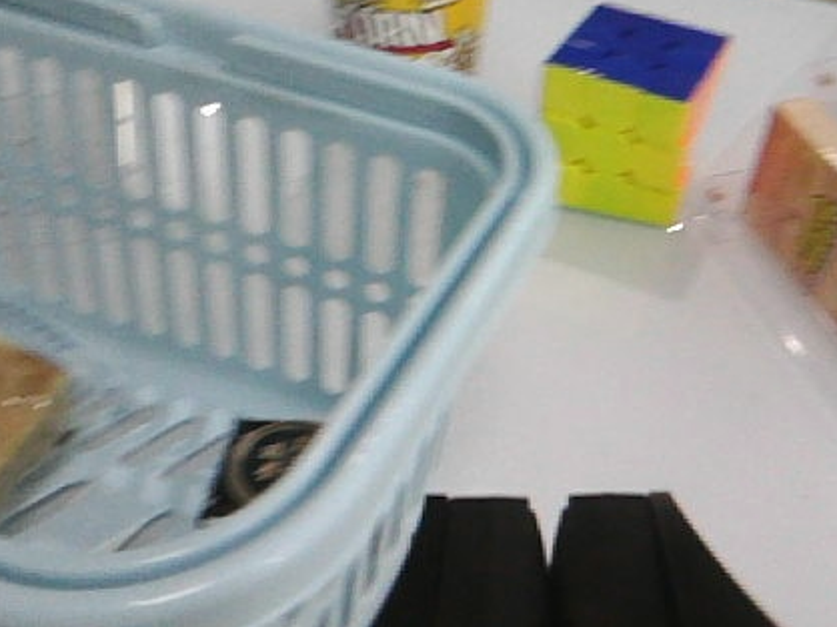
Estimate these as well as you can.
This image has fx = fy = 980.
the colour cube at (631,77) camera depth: 55.4 cm
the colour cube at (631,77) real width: 8.8 cm
